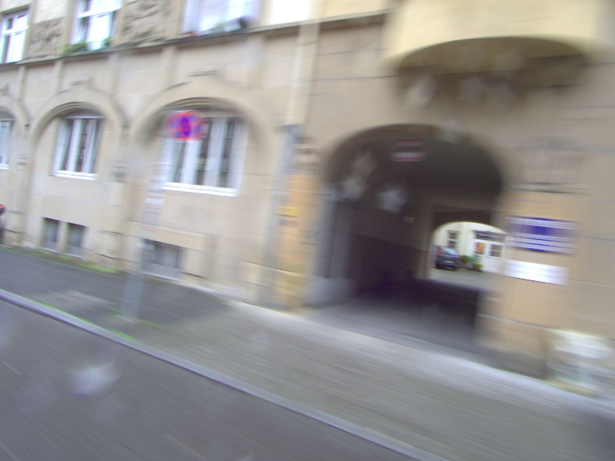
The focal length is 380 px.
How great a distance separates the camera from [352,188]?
30.2ft

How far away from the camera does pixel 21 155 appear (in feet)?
37.1

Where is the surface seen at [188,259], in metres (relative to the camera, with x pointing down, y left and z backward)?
(0.58, 2.47, -7.94)

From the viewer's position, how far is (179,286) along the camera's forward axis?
7845mm

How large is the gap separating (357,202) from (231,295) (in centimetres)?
324

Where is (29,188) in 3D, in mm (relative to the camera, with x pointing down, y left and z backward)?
(-1166, 8002, -11226)

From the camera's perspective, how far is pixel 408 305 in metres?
8.71

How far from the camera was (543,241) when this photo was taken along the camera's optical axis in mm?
4709

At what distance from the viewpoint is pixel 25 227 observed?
11.2 m

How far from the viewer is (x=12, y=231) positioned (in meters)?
11.1

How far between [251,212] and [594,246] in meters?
5.45

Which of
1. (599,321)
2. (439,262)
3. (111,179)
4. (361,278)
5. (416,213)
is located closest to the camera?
(599,321)

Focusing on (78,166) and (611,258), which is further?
(78,166)

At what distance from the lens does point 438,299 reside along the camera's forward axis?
35.0 ft

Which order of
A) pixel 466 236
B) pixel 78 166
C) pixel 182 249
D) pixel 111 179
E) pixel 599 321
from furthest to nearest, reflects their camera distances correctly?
pixel 466 236 > pixel 78 166 > pixel 111 179 > pixel 182 249 > pixel 599 321

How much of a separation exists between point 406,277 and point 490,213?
5.24m

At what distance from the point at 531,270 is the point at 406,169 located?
6.96 metres

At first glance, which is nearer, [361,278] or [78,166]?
[361,278]

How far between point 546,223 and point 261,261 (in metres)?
4.42

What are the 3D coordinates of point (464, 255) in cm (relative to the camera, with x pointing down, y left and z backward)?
(170, -1126, -2679)

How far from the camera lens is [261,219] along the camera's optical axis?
6900 millimetres

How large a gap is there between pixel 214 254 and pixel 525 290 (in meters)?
5.59

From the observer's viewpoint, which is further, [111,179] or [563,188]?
[111,179]
